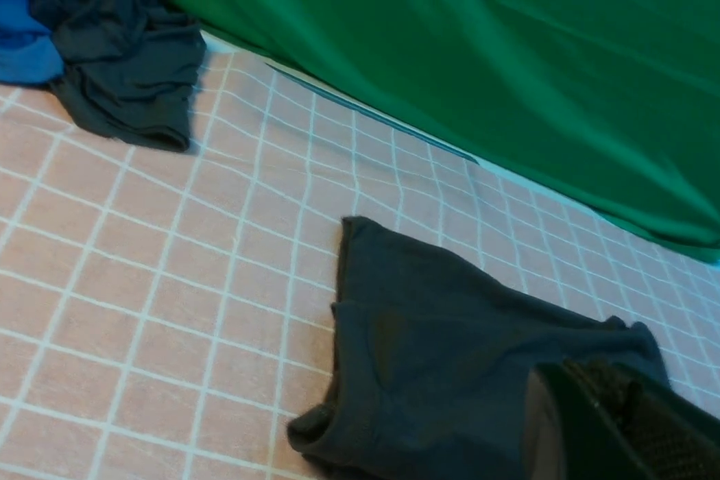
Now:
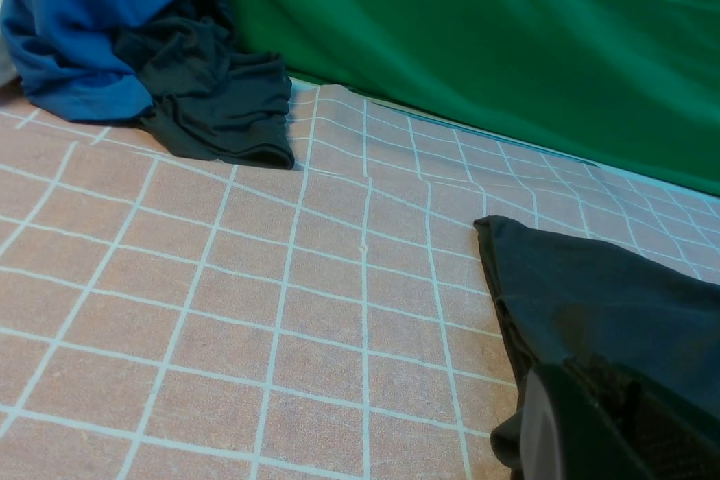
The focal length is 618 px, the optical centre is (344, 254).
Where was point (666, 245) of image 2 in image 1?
[504, 249]
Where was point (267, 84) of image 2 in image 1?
[181, 48]
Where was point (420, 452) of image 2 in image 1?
[238, 427]
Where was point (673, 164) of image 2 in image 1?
[541, 167]
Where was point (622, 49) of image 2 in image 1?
[511, 64]
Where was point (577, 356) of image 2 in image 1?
[383, 356]
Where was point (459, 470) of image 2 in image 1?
[265, 442]
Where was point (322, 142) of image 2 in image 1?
[223, 121]
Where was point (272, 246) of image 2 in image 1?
[155, 232]
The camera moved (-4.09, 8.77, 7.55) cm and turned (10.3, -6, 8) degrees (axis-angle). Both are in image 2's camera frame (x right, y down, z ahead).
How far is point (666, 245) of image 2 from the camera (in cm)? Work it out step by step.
Same point in image 1: (504, 249)
Lens distortion: small
Without the rotation = (504, 249) rotated by (-10.3, 6, -8) degrees = (583, 334)
Disparity in y = 334 − 245 = 89 px
Pixels from centre = 334 − 254 = 80 px
Depth = (focal length × move down − pixels from centre × move ahead) ÷ disparity = (618 × 8.77 − 80 × 7.55) ÷ 89 = (5419.86 − 604) ÷ 89 = 4815.86 ÷ 89 = 54.1 cm
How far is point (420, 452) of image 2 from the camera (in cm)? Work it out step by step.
Same point in image 1: (238, 427)
Lens distortion: small
Without the rotation = (238, 427) rotated by (-10.3, 6, -8) degrees = (333, 561)
Disparity in y = 561 − 452 = 109 px
Pixels from centre = 561 − 254 = 307 px
Depth = (focal length × move down − pixels from centre × move ahead) ÷ disparity = (618 × 8.77 − 307 × 7.55) ÷ 109 = (5419.86 − 2317.85) ÷ 109 = 3102.01 ÷ 109 = 28.5 cm
